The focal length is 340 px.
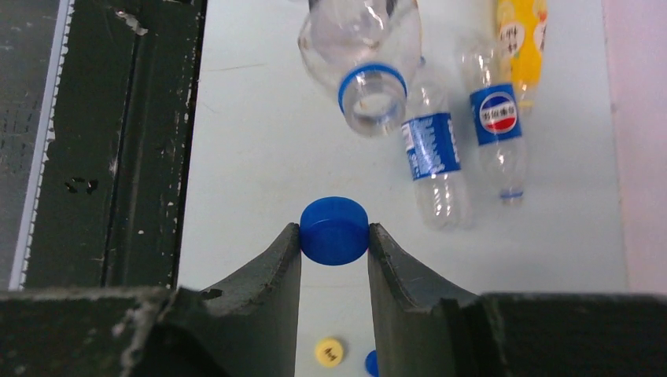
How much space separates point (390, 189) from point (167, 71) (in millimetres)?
294

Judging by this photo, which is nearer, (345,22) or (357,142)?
(345,22)

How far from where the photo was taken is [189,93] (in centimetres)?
37.0

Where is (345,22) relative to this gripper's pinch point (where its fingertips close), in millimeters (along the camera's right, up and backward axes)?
(5, 100, -18)

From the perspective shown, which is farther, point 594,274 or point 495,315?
point 594,274

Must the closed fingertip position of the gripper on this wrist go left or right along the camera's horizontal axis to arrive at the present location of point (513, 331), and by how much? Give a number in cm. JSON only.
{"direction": "right", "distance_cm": 1.8}

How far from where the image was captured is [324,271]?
0.397 metres

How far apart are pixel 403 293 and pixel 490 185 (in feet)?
1.550

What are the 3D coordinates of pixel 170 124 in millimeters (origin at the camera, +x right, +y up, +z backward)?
(-177, 69, -359)

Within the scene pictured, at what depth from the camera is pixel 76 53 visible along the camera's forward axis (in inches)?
13.16

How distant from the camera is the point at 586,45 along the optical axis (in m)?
0.622

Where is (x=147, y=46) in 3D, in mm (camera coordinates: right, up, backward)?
(-202, 153, -359)

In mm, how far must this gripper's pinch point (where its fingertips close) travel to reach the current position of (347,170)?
277

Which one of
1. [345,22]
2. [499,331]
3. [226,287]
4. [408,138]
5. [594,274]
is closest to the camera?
[499,331]

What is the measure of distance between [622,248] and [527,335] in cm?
73.9

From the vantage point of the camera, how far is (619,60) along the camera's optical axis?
63.3 centimetres

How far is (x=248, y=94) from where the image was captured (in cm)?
39.3

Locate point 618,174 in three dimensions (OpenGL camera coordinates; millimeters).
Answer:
(512, 26, -607)

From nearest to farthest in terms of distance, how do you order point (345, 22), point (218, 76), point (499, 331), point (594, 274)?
point (499, 331), point (345, 22), point (218, 76), point (594, 274)

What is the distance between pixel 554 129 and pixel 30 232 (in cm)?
70.7

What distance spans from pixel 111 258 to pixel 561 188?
2.074ft

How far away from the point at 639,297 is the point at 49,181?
410 mm

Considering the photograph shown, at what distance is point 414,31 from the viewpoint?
6.57 inches

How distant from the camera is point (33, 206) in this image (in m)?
0.309

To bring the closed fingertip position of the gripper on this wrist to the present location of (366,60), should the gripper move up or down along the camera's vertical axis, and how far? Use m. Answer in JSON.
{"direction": "up", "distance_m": 0.078}

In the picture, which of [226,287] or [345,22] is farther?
[345,22]

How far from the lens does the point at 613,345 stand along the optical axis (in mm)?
31
